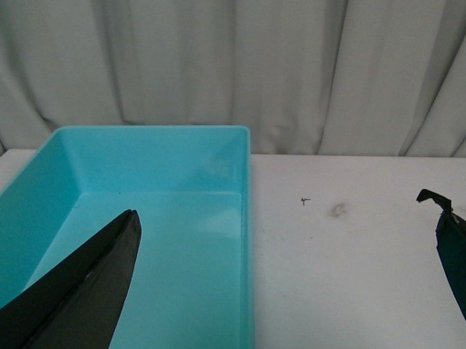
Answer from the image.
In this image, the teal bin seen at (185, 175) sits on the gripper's left.
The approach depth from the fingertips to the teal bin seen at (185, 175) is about 12.5in.
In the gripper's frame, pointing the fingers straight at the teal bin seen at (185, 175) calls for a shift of 3.6in left and 8.7in down.
